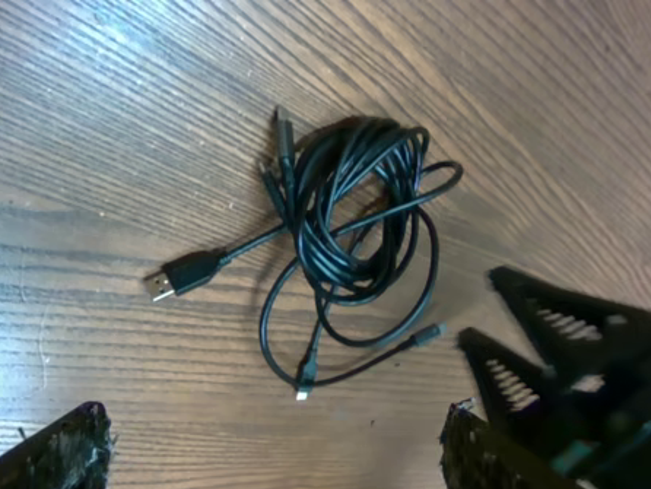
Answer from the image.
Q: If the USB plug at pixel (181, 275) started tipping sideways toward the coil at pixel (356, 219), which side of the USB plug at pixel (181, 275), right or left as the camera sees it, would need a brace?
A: right
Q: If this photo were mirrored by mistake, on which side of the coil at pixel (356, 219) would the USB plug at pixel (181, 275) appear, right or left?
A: right
